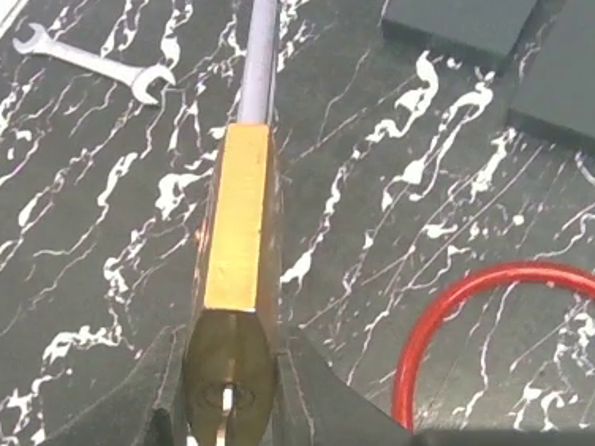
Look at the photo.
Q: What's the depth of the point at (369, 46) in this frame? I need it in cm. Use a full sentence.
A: The point at (369, 46) appears at a camera distance of 56.2 cm.
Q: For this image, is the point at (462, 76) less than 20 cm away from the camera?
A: no
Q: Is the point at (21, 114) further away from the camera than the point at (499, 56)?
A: yes
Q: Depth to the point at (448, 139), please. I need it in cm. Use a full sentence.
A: Judging by eye, the point at (448, 139) is 51.7 cm from the camera.
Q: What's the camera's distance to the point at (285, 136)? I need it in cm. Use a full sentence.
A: The image puts the point at (285, 136) at a depth of 54.5 cm.
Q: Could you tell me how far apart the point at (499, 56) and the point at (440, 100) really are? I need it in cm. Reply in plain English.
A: Straight-line distance, the point at (499, 56) to the point at (440, 100): 5.1 cm.
